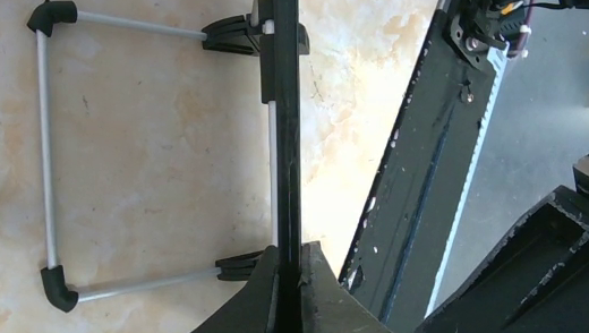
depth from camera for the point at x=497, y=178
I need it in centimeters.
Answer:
55.0
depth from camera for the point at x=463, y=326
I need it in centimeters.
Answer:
19.8
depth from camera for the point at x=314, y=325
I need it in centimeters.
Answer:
8.5
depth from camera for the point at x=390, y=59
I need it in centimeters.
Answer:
43.3
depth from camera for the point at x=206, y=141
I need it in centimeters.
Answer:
31.2
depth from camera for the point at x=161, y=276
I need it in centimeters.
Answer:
29.1
